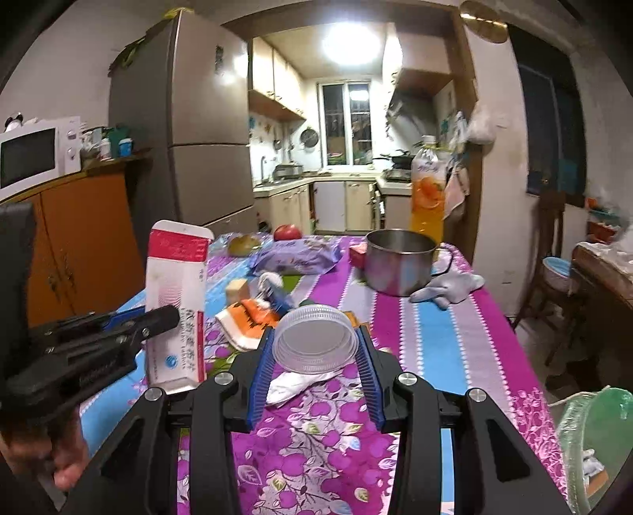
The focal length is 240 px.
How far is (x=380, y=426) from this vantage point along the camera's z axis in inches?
2.45

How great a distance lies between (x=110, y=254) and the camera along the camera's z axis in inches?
27.89

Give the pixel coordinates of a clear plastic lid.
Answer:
(315, 344)

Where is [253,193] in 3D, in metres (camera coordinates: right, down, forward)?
(-0.362, -0.438, 1.303)

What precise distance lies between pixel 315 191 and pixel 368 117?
1441mm

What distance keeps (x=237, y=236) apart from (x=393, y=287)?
46.7 centimetres

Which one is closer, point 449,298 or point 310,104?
point 449,298

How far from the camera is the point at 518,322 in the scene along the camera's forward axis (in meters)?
1.237

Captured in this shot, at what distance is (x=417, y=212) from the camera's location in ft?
1.726

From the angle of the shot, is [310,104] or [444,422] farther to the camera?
[310,104]

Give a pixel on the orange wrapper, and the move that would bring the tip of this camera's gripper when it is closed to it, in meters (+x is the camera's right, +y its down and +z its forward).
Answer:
[249, 317], offset (-0.102, 0.034, 0.223)

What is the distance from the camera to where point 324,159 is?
11.052 feet

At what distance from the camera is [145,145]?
739mm

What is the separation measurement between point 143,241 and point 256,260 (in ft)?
2.701

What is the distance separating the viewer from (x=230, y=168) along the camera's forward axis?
3.522 ft

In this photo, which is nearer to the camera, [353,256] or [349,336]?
[349,336]

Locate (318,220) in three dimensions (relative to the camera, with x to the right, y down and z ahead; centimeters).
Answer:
(2.6, -67.7, 324.3)

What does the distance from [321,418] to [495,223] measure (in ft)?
4.987

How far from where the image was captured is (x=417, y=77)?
1258mm
